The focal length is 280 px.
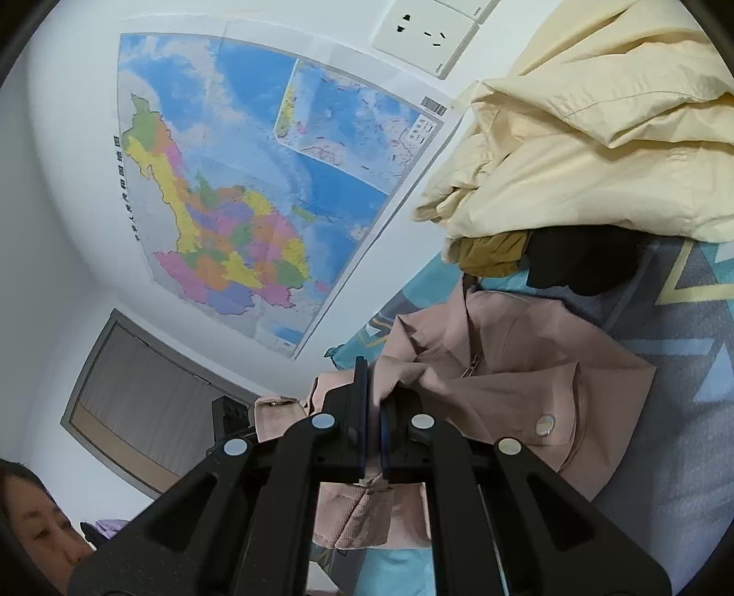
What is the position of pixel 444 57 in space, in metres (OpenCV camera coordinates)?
(0.075, -0.248, 0.209)

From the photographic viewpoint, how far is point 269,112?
0.987 feet

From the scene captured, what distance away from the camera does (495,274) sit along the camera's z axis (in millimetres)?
231

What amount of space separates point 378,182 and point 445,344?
23.0cm

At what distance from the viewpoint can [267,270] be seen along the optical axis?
0.580 m

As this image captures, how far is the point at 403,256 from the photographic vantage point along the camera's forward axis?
46.0 cm

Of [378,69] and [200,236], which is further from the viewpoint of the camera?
[200,236]

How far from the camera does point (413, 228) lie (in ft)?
1.345

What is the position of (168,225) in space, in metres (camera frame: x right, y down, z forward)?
(-0.497, -0.169, 0.542)

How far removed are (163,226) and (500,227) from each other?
0.728 metres

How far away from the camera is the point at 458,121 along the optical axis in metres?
0.267

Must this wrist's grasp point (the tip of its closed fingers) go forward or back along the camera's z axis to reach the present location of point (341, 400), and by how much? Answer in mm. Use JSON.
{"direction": "back", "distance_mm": 39}

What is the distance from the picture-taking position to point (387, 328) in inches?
23.54

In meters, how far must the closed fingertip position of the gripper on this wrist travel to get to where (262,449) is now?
0.070

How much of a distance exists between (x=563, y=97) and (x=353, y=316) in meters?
0.570

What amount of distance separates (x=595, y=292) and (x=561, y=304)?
32mm

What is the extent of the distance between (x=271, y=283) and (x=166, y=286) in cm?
52.7

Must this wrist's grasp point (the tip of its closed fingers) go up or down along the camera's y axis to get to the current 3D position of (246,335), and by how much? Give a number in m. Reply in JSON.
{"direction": "down", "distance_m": 0.103}

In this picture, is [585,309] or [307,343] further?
[307,343]

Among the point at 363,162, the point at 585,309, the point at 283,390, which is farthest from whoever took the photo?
the point at 283,390

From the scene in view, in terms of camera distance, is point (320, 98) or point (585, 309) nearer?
point (585, 309)

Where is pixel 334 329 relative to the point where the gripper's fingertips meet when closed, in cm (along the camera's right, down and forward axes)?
(-9.5, 5.0, 57.1)

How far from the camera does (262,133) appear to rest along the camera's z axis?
32.9 centimetres

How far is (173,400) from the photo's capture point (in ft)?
3.974

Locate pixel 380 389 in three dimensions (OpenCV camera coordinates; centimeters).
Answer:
(0.3, 3.2, 9.2)

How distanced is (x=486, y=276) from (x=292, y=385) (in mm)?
1124

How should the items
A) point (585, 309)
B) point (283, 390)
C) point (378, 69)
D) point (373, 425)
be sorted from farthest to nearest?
1. point (283, 390)
2. point (378, 69)
3. point (585, 309)
4. point (373, 425)
